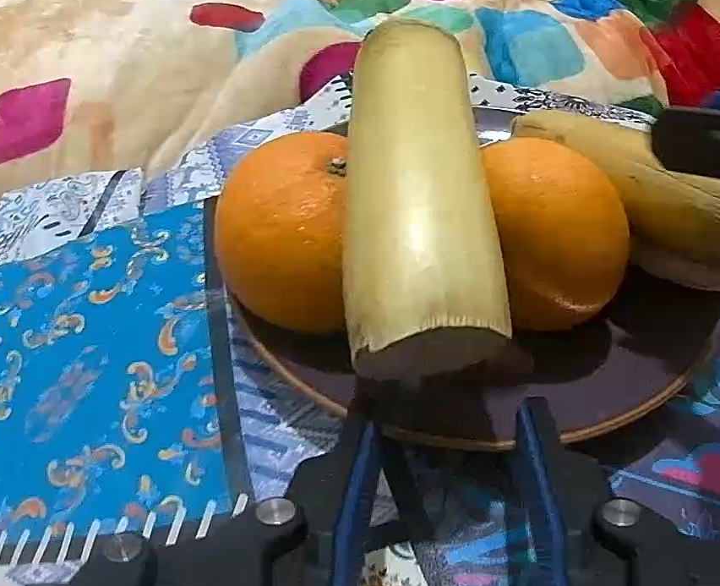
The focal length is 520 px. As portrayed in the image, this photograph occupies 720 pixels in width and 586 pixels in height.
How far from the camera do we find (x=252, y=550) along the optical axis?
7.4cm

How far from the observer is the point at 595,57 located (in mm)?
469

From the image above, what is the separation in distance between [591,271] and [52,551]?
18.8cm

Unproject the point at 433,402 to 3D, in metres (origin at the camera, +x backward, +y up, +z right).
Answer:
(-0.146, -0.032, 0.020)

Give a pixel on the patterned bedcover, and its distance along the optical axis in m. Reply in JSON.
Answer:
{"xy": [45, 347], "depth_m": 0.184}

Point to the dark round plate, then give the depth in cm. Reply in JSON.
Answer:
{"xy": [653, 364], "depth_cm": 14.7}

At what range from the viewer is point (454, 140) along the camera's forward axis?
12.1 centimetres

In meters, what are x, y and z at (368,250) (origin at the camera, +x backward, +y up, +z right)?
(-0.108, 0.009, 0.002)

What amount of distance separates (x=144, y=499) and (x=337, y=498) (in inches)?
3.50

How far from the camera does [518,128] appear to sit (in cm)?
19.1

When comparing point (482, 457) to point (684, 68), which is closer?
point (482, 457)

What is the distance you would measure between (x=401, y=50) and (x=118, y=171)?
1.036 feet

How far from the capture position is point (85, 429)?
15.9 centimetres

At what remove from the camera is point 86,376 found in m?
0.174

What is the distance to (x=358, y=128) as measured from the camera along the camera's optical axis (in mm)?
128

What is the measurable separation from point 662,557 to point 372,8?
0.602 meters

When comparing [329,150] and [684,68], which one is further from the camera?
[684,68]

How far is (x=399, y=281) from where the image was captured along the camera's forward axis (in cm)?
10.1

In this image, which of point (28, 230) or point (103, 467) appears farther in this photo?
point (28, 230)
